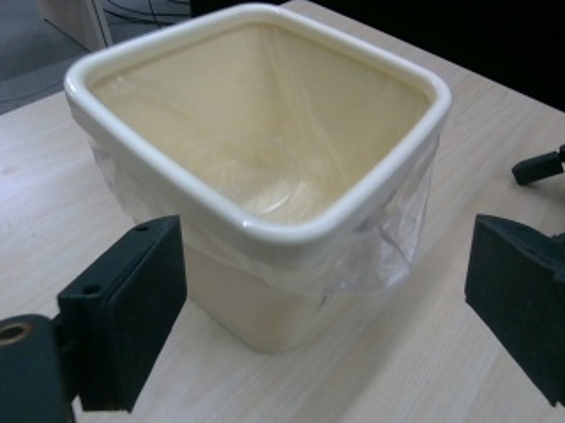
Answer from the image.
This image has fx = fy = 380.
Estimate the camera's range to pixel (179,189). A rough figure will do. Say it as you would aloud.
One hundred fifty-one millimetres
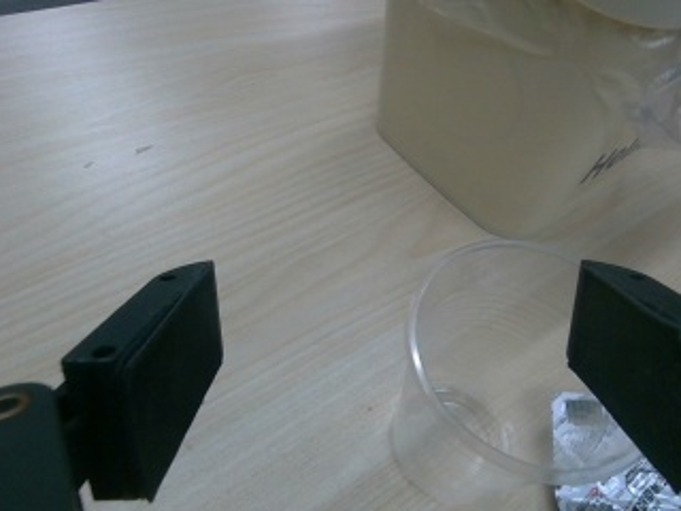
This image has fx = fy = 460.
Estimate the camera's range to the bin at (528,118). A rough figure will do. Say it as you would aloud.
Two hundred eight millimetres
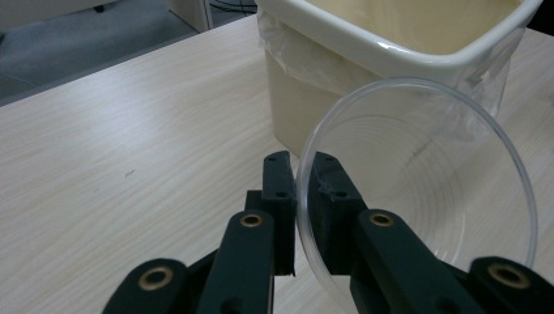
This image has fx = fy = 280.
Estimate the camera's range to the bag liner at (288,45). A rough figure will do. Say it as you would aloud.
One hundred ninety-four millimetres
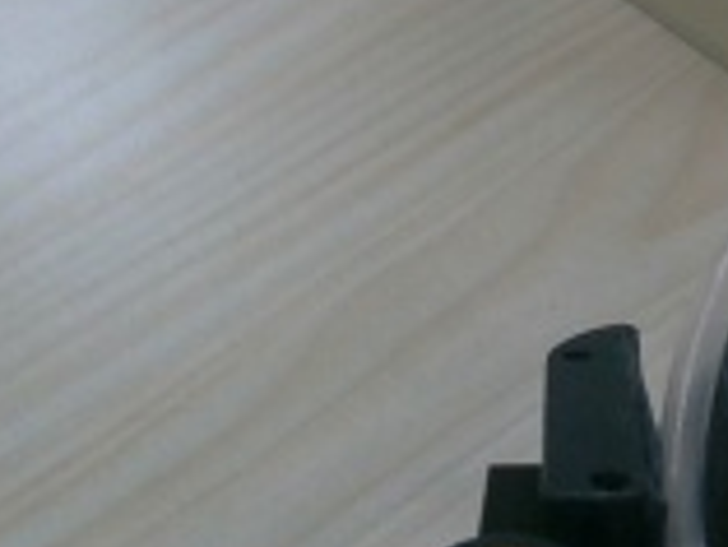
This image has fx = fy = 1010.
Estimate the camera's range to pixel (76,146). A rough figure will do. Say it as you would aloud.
Two hundred fifty-four millimetres
